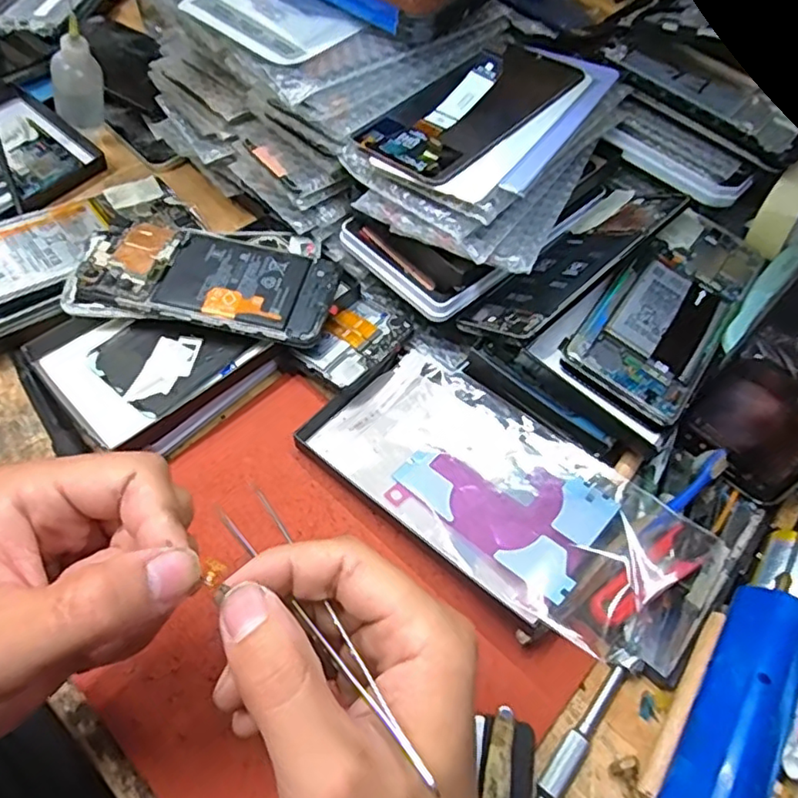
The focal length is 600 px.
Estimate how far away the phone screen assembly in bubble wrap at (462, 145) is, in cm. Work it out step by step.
Opposite edges: (341, 161), (617, 73)
True span parallel to the image plane ≈ 17.8 cm
Span in the image = sqrt((617 - 341)^2 + (161 - 73)^2) = 290 px
Distance = focal length * true span / span in the image = 600 * 17.8 / 290 = 36.8 cm
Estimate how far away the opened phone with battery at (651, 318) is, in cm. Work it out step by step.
Opposite edges: (723, 229), (613, 396)
True span parallel to the image plane ≈ 12.5 cm
Span in the image = sqrt((723 - 613)^2 + (396 - 229)^2) = 200 px
Distance = focal length * true span / span in the image = 600 * 12.5 / 200 = 37.5 cm
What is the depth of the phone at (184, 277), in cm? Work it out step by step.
Opposite edges: (78, 263), (334, 299)
True span parallel to the image plane ≈ 16.8 cm
Span in the image = sqrt((334 - 78)^2 + (299 - 263)^2) = 259 px
Distance = focal length * true span / span in the image = 600 * 16.8 / 259 = 38.9 cm
